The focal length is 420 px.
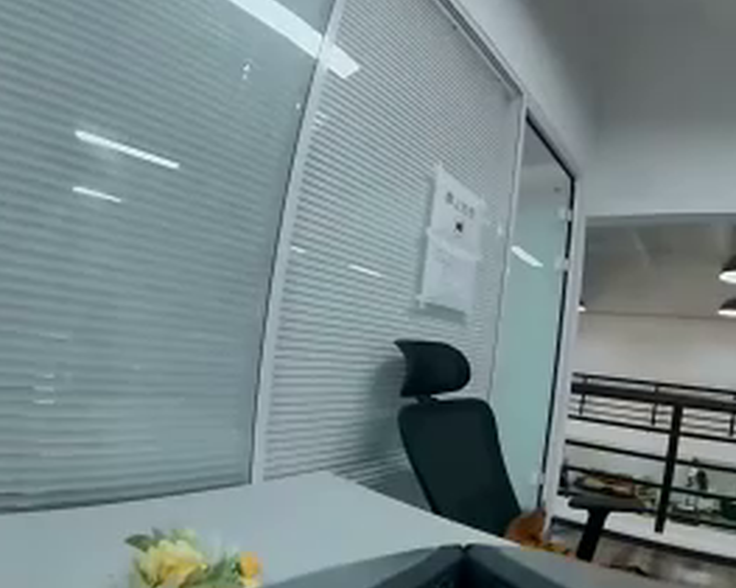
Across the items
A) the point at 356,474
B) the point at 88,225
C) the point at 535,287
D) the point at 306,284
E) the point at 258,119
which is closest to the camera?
the point at 88,225

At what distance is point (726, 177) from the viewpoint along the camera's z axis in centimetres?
199.7

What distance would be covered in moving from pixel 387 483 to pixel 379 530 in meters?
0.574

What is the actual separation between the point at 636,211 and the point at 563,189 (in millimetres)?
545

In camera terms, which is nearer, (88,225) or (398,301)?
(88,225)

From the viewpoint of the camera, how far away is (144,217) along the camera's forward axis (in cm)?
78.6

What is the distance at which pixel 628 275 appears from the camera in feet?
14.941

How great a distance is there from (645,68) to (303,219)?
2.956 m

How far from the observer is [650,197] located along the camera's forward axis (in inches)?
92.63

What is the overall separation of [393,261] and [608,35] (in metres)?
2.831

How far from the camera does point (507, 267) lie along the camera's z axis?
5.949 ft

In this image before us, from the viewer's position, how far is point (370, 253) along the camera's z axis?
1221 millimetres

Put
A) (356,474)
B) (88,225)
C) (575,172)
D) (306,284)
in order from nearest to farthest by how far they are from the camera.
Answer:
(88,225), (306,284), (356,474), (575,172)

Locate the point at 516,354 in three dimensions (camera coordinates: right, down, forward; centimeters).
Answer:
(73.3, 29.7, 199.7)

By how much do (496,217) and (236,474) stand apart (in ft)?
4.569

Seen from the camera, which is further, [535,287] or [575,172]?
[575,172]

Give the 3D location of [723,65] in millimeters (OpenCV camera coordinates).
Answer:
(2281, -1661, 2074)

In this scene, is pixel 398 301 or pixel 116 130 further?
pixel 398 301

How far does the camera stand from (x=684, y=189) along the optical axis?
219.1 cm

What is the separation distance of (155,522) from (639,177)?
3.039m

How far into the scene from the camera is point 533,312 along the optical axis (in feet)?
7.045

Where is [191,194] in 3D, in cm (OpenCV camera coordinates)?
(-35.3, -19.9, 84.9)

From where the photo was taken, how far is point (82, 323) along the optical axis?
0.709 meters
